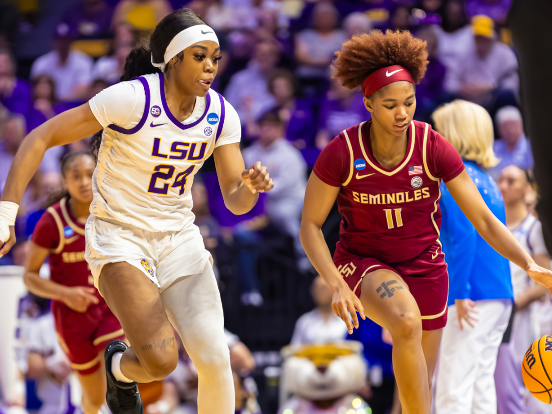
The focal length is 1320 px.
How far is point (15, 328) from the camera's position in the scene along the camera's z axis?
13176 millimetres

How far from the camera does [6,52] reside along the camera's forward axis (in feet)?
61.3

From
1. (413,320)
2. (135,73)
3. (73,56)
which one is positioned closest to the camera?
(413,320)

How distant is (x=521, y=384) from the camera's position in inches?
380

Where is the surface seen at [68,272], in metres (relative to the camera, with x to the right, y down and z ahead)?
(-1.52, 0.48, 9.66)

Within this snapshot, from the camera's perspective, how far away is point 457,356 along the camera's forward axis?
27.6ft

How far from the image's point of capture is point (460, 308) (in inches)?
332

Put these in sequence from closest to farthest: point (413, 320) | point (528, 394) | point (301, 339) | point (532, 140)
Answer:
point (532, 140) < point (413, 320) < point (528, 394) < point (301, 339)

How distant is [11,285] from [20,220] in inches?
73.2

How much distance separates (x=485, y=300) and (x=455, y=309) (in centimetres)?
20

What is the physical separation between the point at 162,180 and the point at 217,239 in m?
6.63

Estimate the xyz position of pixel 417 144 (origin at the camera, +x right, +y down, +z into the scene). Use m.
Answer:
(0.74, -0.32, 6.84)

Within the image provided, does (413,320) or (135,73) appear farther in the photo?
(135,73)

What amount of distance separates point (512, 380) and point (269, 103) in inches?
309

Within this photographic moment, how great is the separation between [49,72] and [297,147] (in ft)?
14.3

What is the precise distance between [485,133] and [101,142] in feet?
9.40

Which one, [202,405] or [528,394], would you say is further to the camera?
[528,394]

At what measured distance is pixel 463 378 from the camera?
8294 millimetres

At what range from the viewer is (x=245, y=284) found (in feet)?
44.1

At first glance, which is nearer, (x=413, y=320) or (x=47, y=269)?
(x=413, y=320)

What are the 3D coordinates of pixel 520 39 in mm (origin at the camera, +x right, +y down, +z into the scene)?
(511, -351, 2760)

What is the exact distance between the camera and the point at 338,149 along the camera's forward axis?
6.85 metres

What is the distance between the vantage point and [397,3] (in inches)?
704
